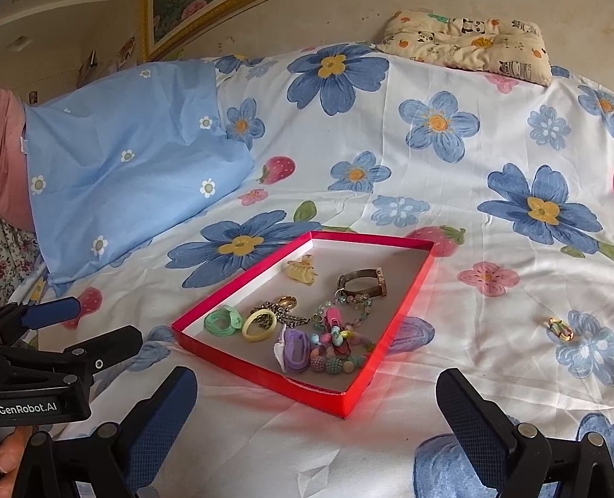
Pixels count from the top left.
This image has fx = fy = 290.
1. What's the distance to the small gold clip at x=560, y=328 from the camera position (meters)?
0.203 meters.
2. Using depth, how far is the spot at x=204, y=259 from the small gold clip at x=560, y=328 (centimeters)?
53.9 centimeters.
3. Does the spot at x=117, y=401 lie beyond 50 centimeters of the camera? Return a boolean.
False
